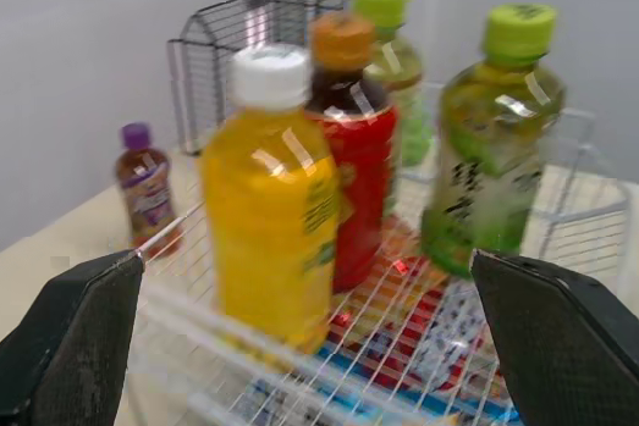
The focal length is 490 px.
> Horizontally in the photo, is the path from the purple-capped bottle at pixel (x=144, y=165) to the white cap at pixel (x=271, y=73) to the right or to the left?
right
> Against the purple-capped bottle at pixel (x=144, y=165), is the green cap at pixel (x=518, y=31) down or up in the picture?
up
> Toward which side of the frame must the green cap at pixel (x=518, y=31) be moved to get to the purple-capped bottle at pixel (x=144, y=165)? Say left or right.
left
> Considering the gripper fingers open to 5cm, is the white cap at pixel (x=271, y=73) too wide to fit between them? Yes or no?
No.
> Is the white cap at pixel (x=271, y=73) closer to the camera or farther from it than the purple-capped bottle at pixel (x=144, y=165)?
closer
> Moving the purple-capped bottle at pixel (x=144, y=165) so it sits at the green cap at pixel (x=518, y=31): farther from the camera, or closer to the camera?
closer
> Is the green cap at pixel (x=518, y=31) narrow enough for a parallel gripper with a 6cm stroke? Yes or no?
Yes.
